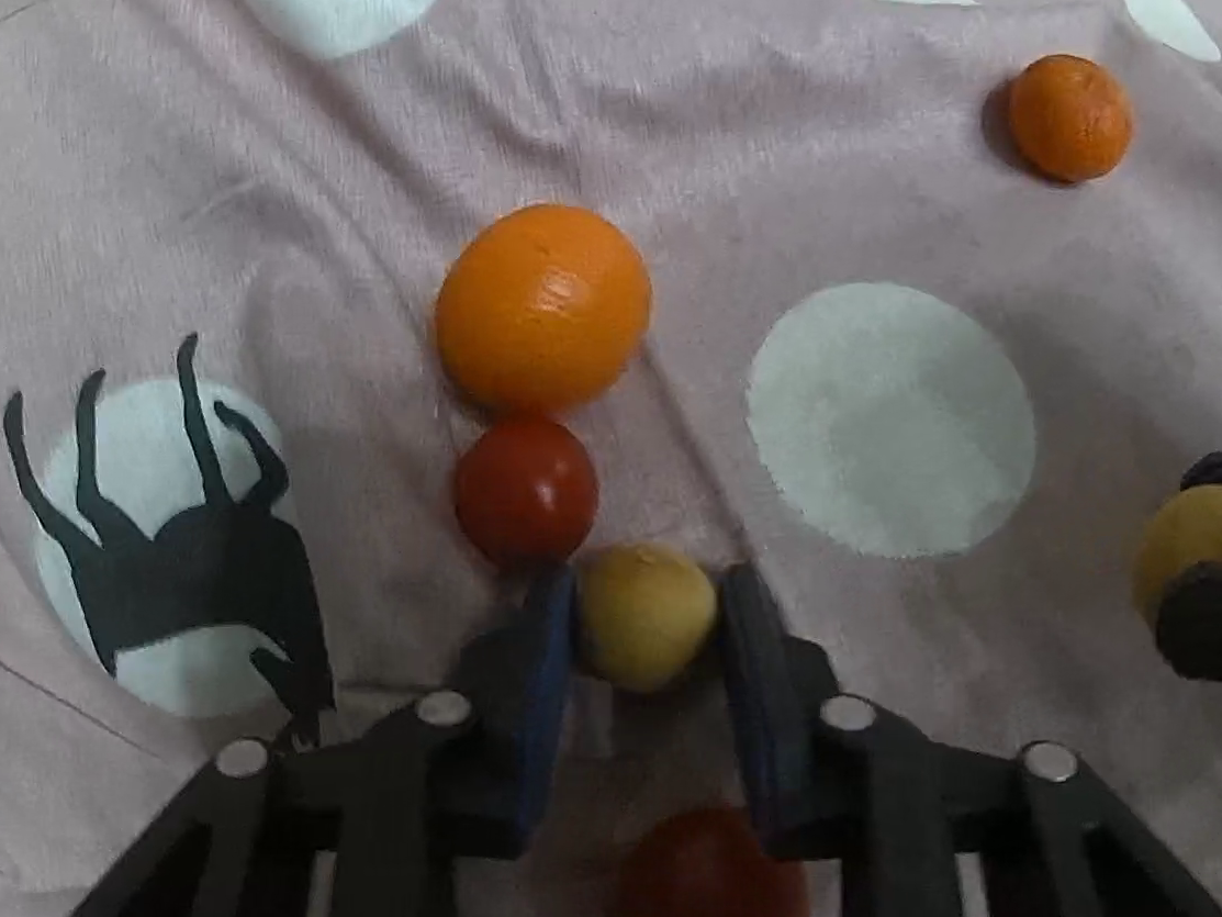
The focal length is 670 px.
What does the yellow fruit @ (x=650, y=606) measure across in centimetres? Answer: 2.2 centimeters
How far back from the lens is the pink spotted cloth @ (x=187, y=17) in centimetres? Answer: 10.8 centimeters
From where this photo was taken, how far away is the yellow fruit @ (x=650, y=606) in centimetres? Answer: 10.2 centimeters
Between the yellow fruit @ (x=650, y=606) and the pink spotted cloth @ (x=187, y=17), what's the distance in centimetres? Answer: 16.4 centimeters
